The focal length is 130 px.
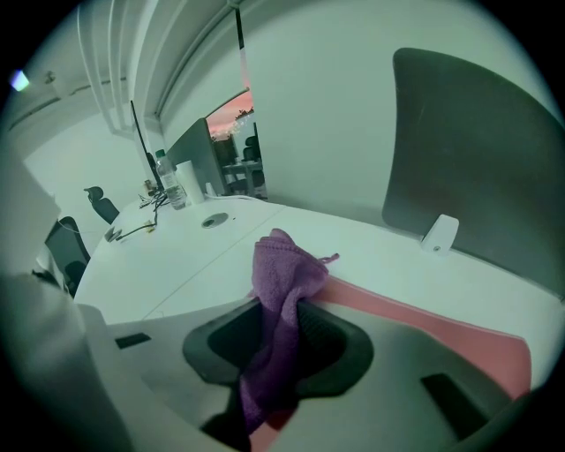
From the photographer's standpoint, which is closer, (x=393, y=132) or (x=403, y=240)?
(x=403, y=240)

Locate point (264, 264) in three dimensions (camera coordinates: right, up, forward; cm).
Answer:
(-1.5, -2.7, 10.4)

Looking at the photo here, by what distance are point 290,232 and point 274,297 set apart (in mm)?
132

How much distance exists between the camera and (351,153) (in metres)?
0.352

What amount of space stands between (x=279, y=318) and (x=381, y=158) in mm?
455

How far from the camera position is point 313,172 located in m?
0.463

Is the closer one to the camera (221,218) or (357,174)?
(221,218)

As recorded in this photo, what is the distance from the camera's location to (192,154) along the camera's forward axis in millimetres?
369

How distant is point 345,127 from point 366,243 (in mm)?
364

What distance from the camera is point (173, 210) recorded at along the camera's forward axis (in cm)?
41.9

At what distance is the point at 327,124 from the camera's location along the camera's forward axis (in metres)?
0.343

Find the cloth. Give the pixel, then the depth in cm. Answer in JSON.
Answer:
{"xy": [281, 277], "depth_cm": 9.6}

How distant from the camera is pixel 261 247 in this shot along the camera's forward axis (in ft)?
0.365

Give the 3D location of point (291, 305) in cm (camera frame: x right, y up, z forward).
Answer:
(0.6, -5.4, 8.9)

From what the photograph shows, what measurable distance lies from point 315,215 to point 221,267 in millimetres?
185

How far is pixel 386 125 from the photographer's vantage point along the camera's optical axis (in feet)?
0.829

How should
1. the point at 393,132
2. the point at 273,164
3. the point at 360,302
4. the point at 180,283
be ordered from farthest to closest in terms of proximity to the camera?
the point at 273,164 > the point at 393,132 > the point at 180,283 > the point at 360,302

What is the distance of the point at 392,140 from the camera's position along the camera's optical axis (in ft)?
0.867
